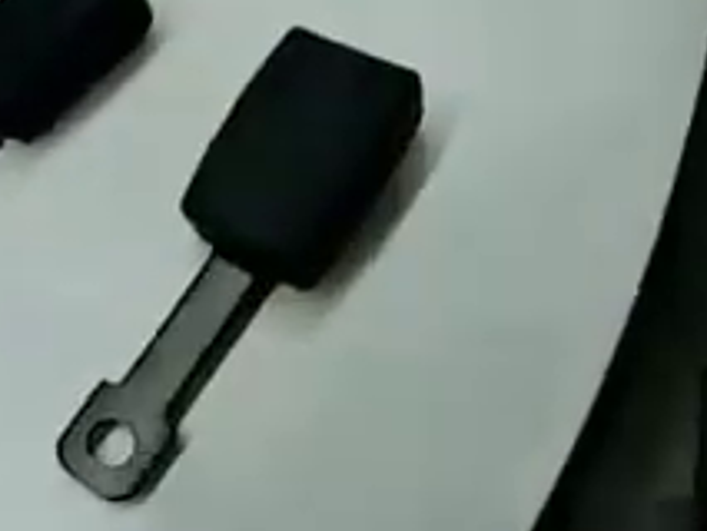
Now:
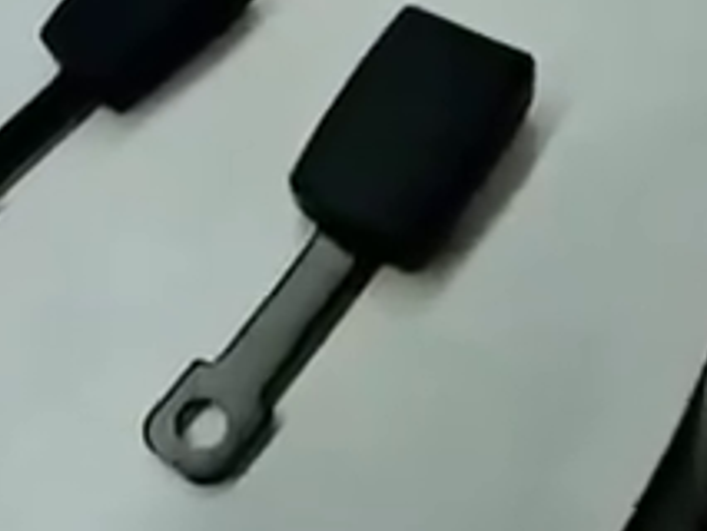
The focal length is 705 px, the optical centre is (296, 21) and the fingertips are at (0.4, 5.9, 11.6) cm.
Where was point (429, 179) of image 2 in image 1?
[321, 198]
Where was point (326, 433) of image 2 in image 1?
[232, 449]
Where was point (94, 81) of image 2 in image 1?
[0, 114]
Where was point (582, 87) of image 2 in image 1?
[473, 99]
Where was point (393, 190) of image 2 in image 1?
[285, 211]
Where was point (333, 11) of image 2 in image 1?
[230, 31]
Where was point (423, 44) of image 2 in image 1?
[309, 66]
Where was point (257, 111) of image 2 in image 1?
[152, 138]
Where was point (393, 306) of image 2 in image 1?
[290, 324]
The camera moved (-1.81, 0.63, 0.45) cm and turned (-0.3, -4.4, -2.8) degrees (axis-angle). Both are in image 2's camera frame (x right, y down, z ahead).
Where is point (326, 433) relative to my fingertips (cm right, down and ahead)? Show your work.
Same point in image 1: (232, 449)
Lens distortion: too large to triangulate
Depth by eye ≈ 15.9 cm
Right of the camera ≈ 0.8 cm
Down from the camera ≈ 10.6 cm
From the fingertips = (right, down, depth) - fingertips = (0.8, 10.6, 15.9) - (0.4, 5.9, 11.6) = (0.4, 4.7, 4.3) cm
Between the fingers? no
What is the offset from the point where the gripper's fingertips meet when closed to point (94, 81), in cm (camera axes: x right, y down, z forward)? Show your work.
Same point in image 1: (0, 114)
Lens distortion: too large to triangulate
Depth by eye ≈ 23.3 cm
Right of the camera ≈ -6.9 cm
Down from the camera ≈ 2.0 cm
From the fingertips = (right, down, depth) - fingertips = (-6.9, 2.0, 23.3) - (0.4, 5.9, 11.6) = (-7.3, -3.9, 11.7) cm
Between the fingers? no
